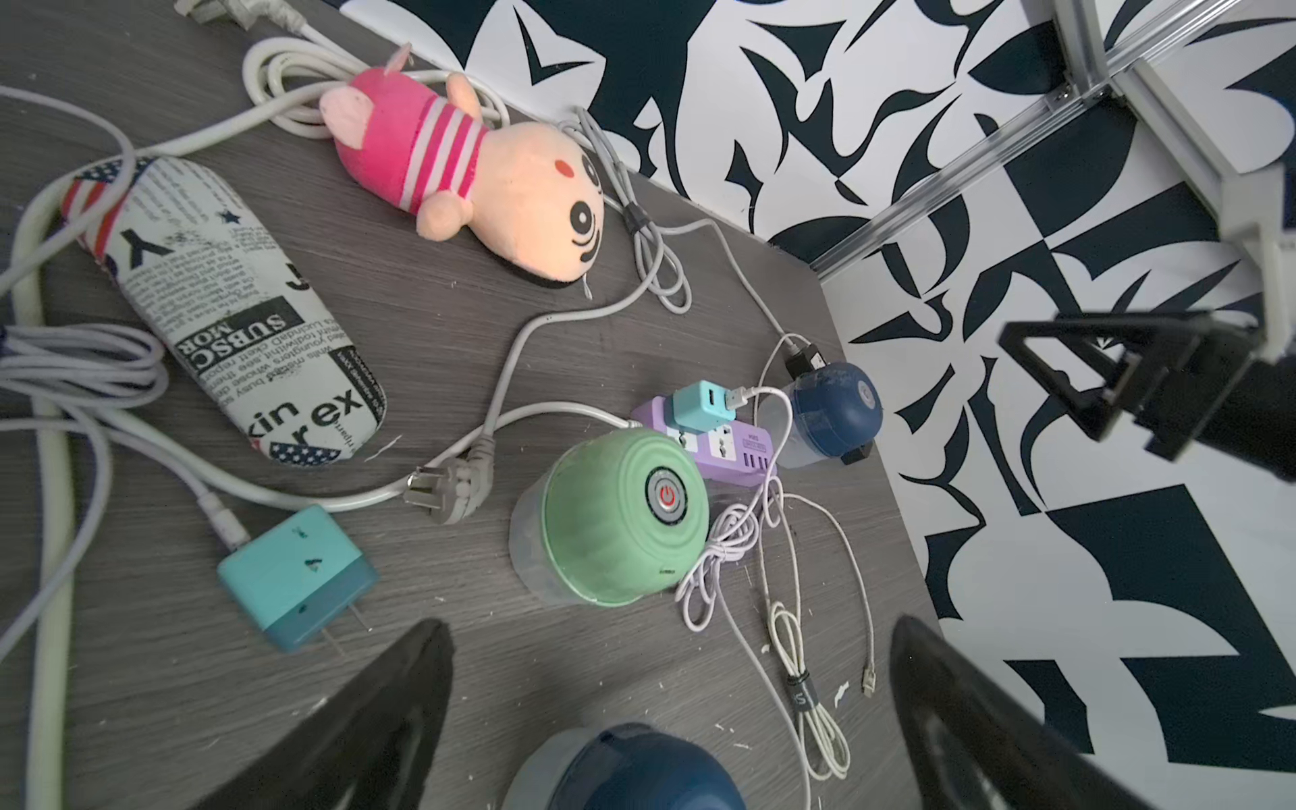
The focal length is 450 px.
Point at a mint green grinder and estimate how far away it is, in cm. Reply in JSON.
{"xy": [617, 518], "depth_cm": 21.3}
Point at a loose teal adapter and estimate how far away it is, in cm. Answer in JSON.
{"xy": [297, 578], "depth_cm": 19.1}
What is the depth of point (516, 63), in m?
0.447
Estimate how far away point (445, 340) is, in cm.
30.8
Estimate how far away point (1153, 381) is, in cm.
23.7
